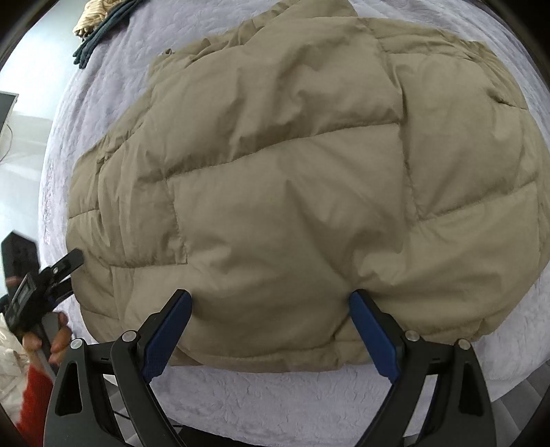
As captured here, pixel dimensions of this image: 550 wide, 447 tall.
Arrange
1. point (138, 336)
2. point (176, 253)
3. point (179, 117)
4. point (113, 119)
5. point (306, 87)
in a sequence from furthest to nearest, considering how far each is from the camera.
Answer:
point (113, 119)
point (176, 253)
point (179, 117)
point (306, 87)
point (138, 336)

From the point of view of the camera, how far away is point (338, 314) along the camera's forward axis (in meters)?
0.108

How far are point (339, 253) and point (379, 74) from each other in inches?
3.88

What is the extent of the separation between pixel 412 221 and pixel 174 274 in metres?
0.146

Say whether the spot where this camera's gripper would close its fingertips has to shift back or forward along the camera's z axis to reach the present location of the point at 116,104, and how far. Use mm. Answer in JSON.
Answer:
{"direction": "forward", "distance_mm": 88}

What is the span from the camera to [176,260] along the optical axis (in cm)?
13.1

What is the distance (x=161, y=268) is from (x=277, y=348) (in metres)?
0.097

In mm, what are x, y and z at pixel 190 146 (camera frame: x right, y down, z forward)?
(-47, -52, 110)

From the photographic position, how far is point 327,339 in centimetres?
11.3

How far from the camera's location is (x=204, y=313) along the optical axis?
0.122m

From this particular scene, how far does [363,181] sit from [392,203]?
18mm

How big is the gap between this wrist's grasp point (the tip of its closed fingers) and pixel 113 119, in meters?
0.325

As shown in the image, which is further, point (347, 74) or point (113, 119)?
point (113, 119)

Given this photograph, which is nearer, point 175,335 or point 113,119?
point 175,335

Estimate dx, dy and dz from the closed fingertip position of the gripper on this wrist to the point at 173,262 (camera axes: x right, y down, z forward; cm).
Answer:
(-6.7, -1.9, 0.4)

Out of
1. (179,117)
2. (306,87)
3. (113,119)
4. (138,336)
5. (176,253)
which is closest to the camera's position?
(138,336)

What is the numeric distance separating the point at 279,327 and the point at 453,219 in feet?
0.372

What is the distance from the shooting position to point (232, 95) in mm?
96

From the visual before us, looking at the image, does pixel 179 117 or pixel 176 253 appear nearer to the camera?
pixel 179 117

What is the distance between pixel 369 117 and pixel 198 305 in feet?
0.463

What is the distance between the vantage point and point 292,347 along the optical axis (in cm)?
11.8

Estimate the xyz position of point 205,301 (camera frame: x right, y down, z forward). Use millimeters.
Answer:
(-39, 39, 119)

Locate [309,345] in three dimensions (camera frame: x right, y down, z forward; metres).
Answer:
(0.023, 0.066, 0.115)

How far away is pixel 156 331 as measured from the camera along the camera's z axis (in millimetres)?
72

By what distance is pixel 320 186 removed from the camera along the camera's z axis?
95 millimetres

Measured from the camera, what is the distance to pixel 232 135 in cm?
10.4

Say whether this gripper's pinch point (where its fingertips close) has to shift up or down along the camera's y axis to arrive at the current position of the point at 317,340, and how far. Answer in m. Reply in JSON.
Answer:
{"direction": "down", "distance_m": 0.025}
